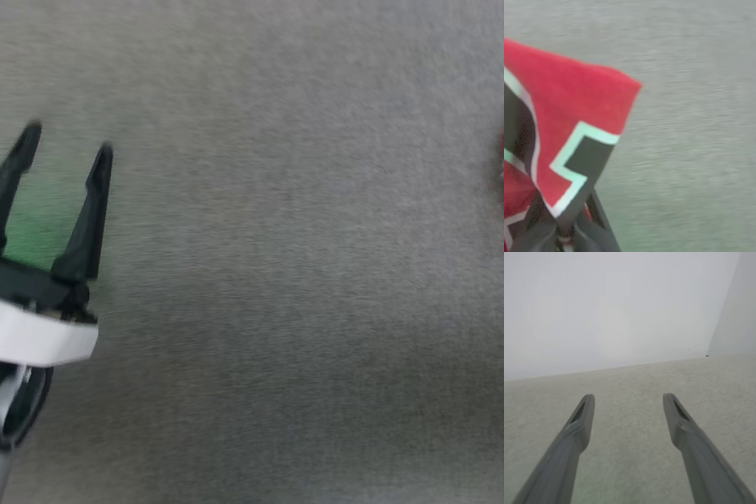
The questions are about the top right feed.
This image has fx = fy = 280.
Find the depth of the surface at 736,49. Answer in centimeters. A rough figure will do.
around 20 cm

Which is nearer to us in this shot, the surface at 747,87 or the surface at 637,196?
the surface at 637,196

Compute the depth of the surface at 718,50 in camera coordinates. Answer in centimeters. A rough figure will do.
around 20 cm

